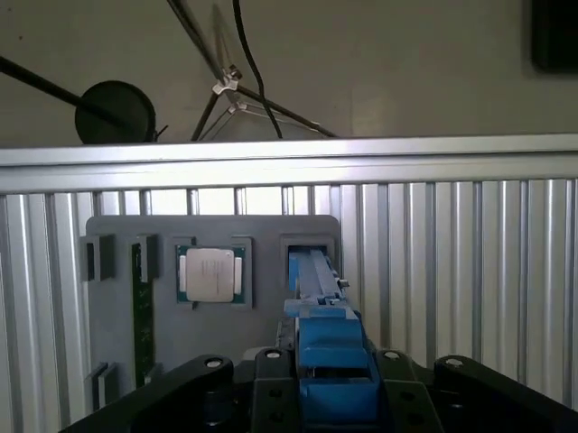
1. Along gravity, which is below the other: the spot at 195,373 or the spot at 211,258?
The spot at 211,258
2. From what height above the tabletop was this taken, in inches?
11.9 in
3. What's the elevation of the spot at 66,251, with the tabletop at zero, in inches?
0.0 in
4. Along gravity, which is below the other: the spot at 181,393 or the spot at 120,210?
The spot at 120,210
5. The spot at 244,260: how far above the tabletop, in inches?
0.7 in
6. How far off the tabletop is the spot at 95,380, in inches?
0.9 in
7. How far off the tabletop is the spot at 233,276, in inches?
0.7 in
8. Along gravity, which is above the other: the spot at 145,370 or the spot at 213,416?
The spot at 213,416
